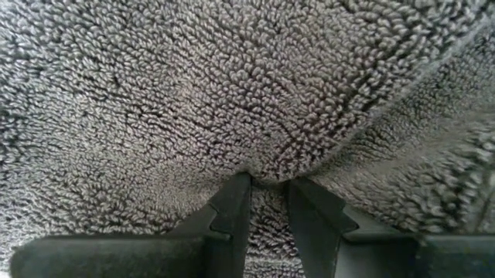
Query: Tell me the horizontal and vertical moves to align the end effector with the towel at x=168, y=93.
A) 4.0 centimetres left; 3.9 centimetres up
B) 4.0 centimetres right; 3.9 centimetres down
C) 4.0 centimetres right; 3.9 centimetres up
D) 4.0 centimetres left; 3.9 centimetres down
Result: A
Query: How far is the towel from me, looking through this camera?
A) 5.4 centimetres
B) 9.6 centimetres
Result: B
